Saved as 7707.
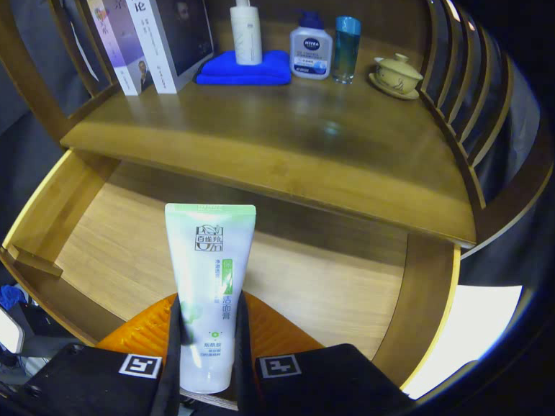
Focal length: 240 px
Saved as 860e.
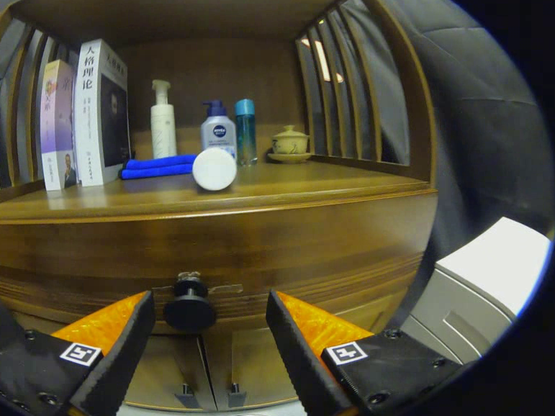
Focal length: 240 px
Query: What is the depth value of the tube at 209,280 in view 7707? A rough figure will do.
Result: Approx. 11 centimetres.
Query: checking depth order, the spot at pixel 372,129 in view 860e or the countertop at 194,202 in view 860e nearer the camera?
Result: The countertop at 194,202 in view 860e.
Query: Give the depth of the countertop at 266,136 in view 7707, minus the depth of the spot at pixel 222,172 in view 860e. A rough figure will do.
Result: 4 centimetres.
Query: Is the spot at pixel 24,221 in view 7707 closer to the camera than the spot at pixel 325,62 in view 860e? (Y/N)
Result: Y.
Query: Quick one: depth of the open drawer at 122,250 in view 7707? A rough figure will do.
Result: Approx. 27 centimetres.
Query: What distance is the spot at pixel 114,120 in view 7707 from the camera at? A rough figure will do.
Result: Approx. 23 centimetres.
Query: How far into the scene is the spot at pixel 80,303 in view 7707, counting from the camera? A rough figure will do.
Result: Approx. 19 centimetres.
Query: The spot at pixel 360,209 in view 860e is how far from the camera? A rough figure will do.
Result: Approx. 19 centimetres.
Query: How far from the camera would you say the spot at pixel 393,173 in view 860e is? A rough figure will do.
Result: Approx. 29 centimetres.
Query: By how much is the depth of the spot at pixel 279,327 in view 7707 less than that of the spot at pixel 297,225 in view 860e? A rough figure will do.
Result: 8 centimetres.
